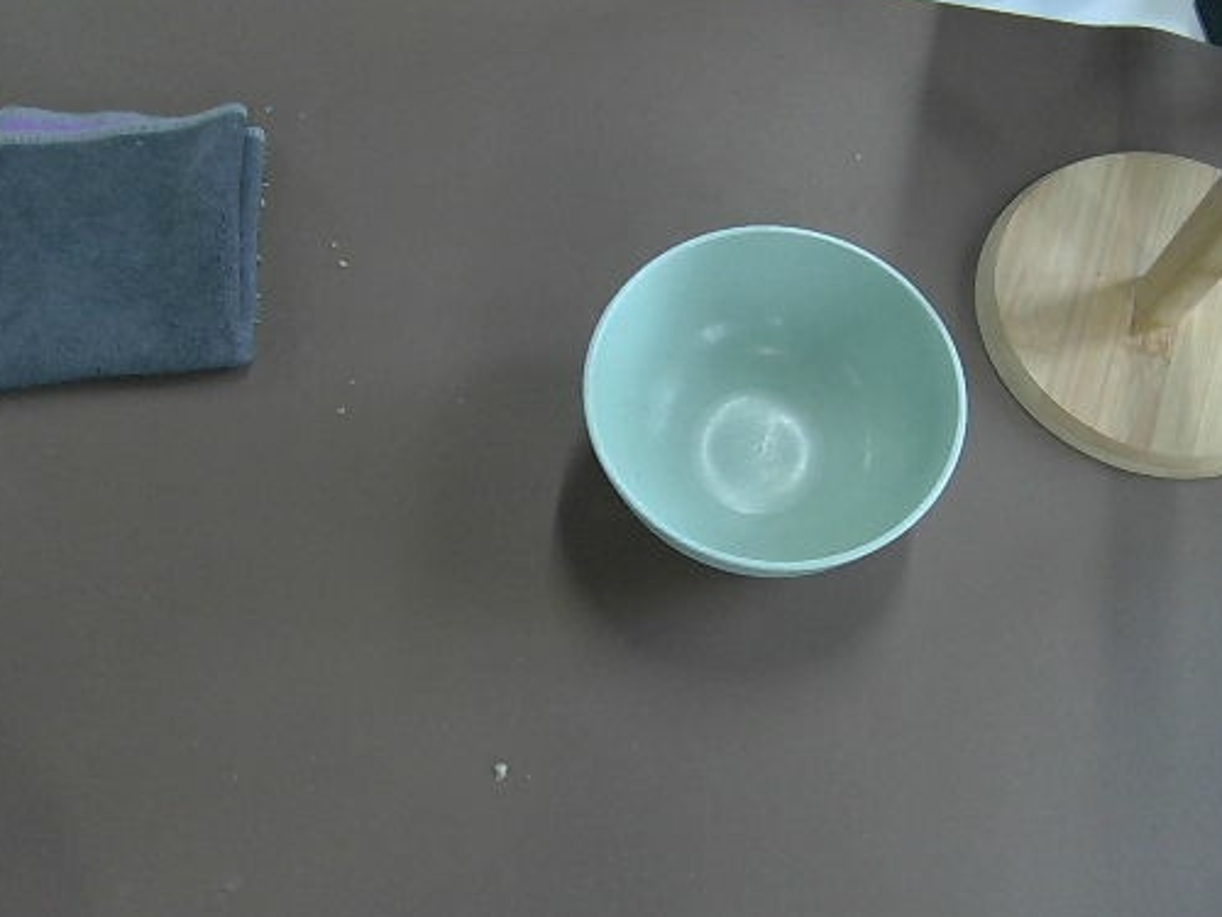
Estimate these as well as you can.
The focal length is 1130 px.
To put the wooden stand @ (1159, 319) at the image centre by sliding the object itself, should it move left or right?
Left.
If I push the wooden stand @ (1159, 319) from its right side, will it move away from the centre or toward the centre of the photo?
Toward the centre.
